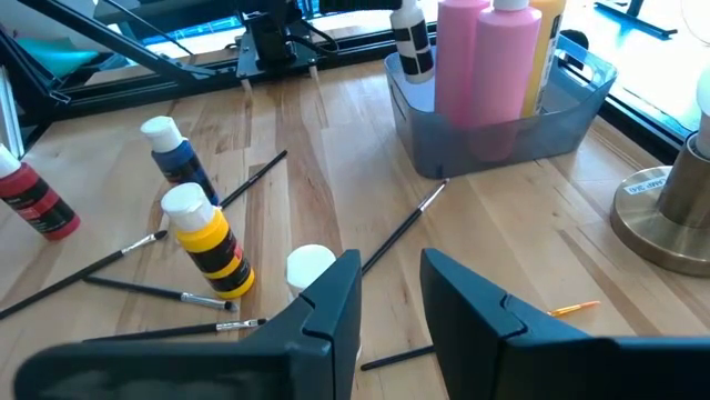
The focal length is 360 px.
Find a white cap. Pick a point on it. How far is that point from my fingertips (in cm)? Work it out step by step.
Where the fingertips would meet: at (397, 262), depth ≈ 10.9 cm
White cap: at (185, 205), depth ≈ 22.7 cm
Forward = object depth - fingertip depth = 22.7 - 10.9 = 11.8 cm
Right of the fingertips ≈ -12.2 cm
Down from the fingertips ≈ -1.6 cm
Total distance = √(forward² + right² + down²) = √(11.8² + (-12.2)² + (-1.6)²) = 17.0 cm
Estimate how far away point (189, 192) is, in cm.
23.4
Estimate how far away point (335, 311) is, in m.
0.07
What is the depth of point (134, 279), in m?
0.31
